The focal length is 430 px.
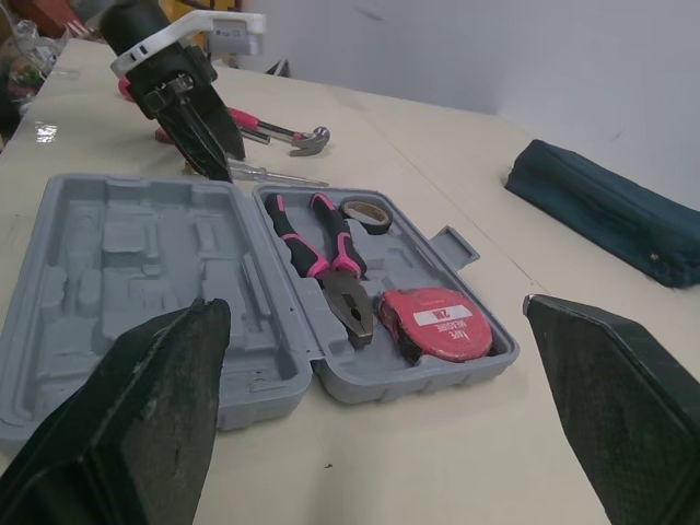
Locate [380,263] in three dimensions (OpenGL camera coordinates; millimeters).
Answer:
(21, 0, -304)

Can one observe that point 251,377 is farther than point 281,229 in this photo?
No

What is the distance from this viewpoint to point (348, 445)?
0.195m

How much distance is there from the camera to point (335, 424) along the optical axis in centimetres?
20.1

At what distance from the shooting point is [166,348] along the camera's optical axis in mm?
68

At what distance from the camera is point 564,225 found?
502mm

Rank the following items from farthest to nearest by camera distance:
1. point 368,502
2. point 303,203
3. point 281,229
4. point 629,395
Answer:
point 303,203 > point 281,229 > point 368,502 > point 629,395

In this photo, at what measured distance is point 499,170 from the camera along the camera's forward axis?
0.610m

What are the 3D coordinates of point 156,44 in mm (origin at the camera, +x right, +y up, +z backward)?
(-140, 158, -307)

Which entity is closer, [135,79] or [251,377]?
[251,377]

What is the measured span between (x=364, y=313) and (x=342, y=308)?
13 millimetres

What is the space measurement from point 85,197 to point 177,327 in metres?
0.261

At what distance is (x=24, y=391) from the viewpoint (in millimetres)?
161

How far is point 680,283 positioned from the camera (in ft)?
1.398

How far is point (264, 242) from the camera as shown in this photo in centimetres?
27.4

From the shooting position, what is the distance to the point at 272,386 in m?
0.185

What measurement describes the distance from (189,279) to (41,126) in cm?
25.8

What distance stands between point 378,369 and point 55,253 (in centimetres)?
18.5

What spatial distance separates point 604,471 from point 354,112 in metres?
0.652

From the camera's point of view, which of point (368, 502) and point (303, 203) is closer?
point (368, 502)

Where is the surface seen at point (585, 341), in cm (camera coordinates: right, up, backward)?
(4.2, -1.4, -7.6)

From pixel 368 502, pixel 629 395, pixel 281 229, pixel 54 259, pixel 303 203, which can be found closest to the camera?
pixel 629 395

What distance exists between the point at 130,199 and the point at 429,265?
0.703ft
